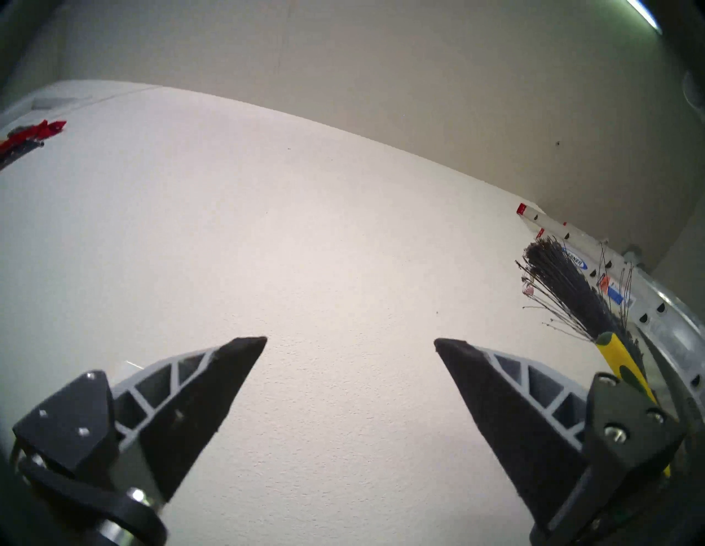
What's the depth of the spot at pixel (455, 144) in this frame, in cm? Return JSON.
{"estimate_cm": 176.4}
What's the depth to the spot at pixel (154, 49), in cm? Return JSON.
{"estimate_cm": 156.2}
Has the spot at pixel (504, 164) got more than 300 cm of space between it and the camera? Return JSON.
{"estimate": false}
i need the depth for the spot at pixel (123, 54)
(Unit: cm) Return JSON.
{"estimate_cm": 156.9}
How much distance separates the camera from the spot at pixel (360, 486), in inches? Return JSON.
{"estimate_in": 13.4}
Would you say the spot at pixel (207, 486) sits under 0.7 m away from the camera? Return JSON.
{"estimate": true}
